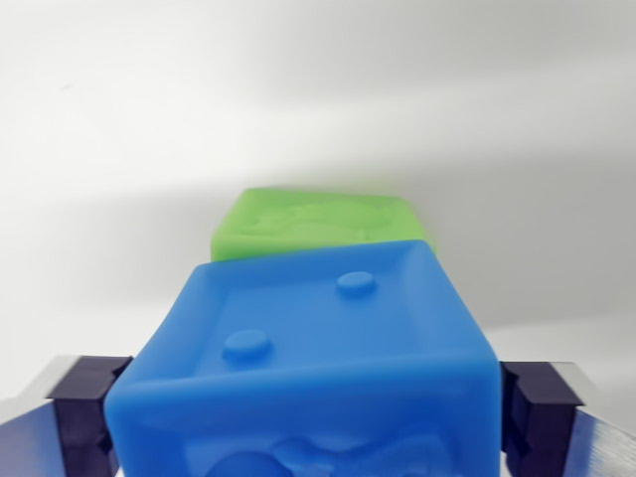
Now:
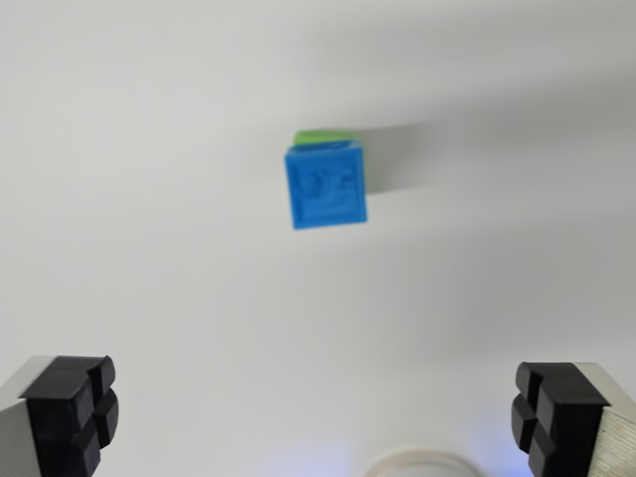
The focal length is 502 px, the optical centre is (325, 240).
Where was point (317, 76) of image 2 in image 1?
[292, 39]
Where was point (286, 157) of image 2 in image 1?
[118, 403]
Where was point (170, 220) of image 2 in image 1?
out of view
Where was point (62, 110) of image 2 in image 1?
out of view
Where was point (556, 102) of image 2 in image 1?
out of view
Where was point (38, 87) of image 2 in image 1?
out of view
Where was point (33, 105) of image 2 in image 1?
out of view
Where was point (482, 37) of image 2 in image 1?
out of view
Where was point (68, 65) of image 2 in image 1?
out of view
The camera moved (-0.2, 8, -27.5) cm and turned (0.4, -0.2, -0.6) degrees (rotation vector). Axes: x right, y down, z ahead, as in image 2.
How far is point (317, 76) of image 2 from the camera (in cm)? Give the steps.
In image 1: (292, 39)
Lens distortion: small
Without the rotation = (292, 39) rotated by (-0.4, 0.2, 0.6) degrees = (296, 43)
Parallax in y = 43 − 76 = -33 px
Pixels from centre = 43 − 240 = -197 px
Depth = (focal length × move down − pixels from centre × move ahead) ÷ parallax = (502 × 8 − (-197) × (-27.5)) ÷ (-33) = (4016 − 5417.5) ÷ (-33) = -1401.5 ÷ (-33) = 42.5 cm
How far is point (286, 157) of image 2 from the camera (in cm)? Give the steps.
In image 1: (118, 403)
Lens distortion: small
Without the rotation = (118, 403) rotated by (-0.4, 0.2, 0.6) degrees = (118, 404)
Parallax in y = 404 − 157 = 247 px
Pixels from centre = 404 − 240 = 164 px
Depth = (focal length × move down − pixels from centre × move ahead) ÷ parallax = (502 × 8 − 164 × (-27.5)) ÷ 247 = (4016 − (-4510)) ÷ 247 = 8526 ÷ 247 = 34.5 cm
